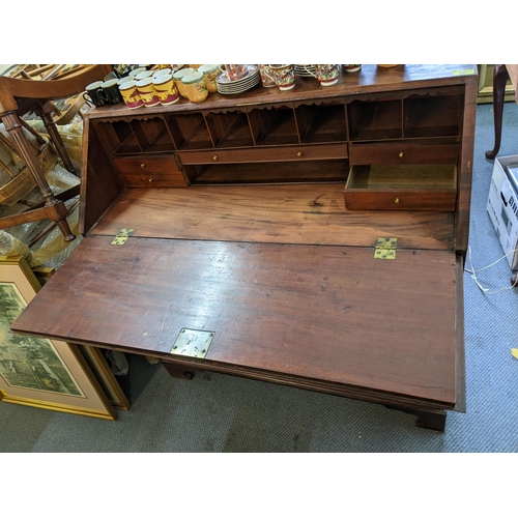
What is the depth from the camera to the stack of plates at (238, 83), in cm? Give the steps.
Opposite edges: (216, 86), (259, 74)
Physical size across the view ≈ 14.6 cm
Size in pixels = √((259 − 216)² + (86 − 74)²) = 45 px
Focal length ≈ 430 px
Depth = focal length × physical size / size in pixels = 430 × 14.6 / 45 = 139.5 cm
